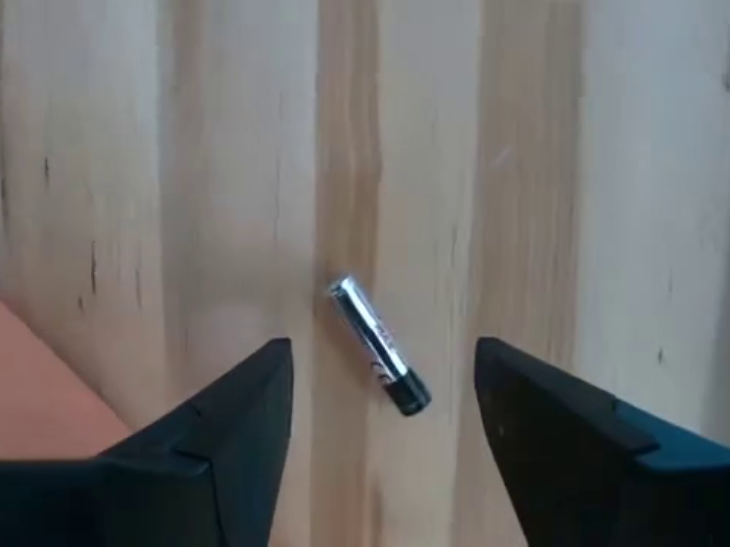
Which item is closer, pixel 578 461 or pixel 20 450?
pixel 578 461

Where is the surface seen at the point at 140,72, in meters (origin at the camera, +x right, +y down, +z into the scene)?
(-0.061, -0.055, 0.131)

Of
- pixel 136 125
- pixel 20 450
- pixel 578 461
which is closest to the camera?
pixel 578 461

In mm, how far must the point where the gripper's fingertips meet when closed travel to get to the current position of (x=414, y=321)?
35

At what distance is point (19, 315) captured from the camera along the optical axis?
0.139 meters

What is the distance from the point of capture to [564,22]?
13.3 centimetres

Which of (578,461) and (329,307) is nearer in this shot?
(578,461)

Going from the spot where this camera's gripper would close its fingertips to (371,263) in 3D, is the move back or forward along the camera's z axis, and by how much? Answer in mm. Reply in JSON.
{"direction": "forward", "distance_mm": 31}

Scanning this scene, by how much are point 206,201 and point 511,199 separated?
8.5 cm

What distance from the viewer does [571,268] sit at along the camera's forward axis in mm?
142

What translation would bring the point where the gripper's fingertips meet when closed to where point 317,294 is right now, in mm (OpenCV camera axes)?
(-19, -13, 32)

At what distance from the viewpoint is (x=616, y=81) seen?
136 mm

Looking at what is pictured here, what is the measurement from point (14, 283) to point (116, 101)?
0.199 feet

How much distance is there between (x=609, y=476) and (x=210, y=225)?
0.112 m

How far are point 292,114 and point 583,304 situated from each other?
0.321ft

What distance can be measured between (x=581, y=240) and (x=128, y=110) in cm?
13.1

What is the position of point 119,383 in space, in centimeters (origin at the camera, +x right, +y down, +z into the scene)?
(-7.3, 3.3, 14.2)

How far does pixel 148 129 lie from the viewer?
134mm

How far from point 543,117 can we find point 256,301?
95 millimetres

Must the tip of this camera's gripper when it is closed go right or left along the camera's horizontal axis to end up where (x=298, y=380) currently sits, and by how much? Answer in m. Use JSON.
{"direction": "left", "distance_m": 0.025}

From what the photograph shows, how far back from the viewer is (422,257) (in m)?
0.141

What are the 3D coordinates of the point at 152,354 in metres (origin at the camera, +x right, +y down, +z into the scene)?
(-0.062, 0.024, 0.142)

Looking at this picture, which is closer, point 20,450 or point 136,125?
point 20,450

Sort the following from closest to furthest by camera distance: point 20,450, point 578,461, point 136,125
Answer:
point 578,461, point 20,450, point 136,125

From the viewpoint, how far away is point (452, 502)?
0.494 ft

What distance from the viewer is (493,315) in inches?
5.65

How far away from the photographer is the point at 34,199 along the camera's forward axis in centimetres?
13.5
